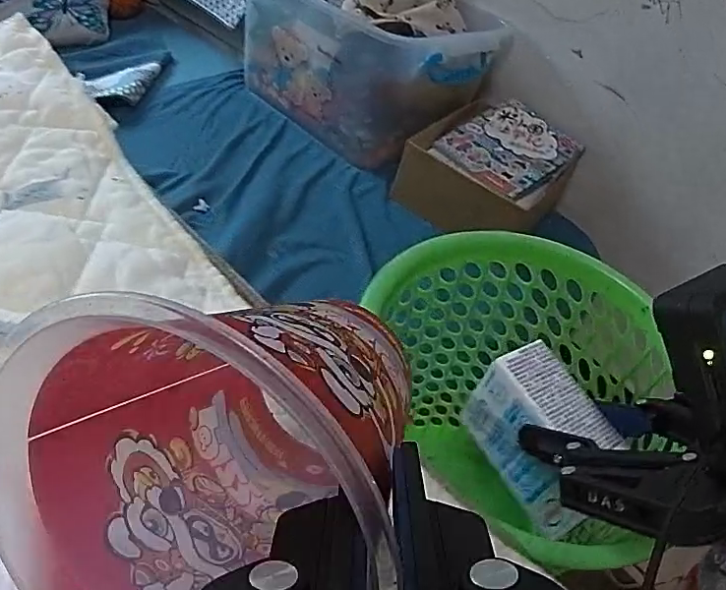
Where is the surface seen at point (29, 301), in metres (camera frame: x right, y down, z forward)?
(-0.172, 0.003, 0.280)

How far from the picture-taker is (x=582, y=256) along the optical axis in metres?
0.467

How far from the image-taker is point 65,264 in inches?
11.91

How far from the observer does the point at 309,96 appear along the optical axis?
3.247ft

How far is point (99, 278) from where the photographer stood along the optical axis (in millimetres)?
301

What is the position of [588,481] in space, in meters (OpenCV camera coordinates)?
(0.100, 0.082, 0.247)

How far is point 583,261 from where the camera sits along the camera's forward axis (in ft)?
1.524

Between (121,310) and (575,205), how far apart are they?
3.388ft

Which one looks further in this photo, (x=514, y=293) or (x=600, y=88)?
(x=600, y=88)

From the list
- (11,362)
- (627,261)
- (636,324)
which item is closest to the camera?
(11,362)

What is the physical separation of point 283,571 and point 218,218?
78.2cm

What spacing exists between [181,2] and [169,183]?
651mm

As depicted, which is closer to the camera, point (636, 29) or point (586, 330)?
point (586, 330)

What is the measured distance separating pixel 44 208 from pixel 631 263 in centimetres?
93.5

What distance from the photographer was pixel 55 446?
0.129m

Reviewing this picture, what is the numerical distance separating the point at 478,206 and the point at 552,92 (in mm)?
305

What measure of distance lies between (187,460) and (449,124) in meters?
0.907

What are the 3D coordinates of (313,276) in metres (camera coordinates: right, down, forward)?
(-0.064, -0.023, 0.783)

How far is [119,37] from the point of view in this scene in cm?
119.8

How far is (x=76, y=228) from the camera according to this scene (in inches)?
12.70

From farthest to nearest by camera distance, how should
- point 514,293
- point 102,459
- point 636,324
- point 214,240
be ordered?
point 214,240 → point 514,293 → point 636,324 → point 102,459

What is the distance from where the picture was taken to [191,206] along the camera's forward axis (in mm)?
831

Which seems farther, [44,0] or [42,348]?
[44,0]
